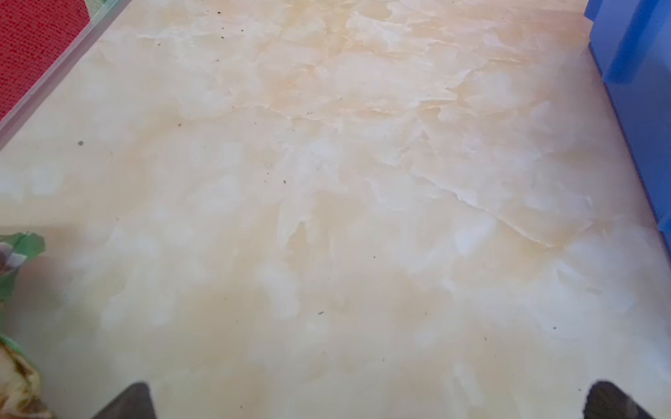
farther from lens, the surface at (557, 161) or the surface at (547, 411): The surface at (557, 161).
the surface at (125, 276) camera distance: 19.5 cm.
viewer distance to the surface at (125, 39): 28.4 cm.
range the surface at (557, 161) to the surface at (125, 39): 27.0 cm.
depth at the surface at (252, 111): 24.7 cm.
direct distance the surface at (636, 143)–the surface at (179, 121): 24.1 cm.
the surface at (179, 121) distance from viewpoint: 24.4 cm.
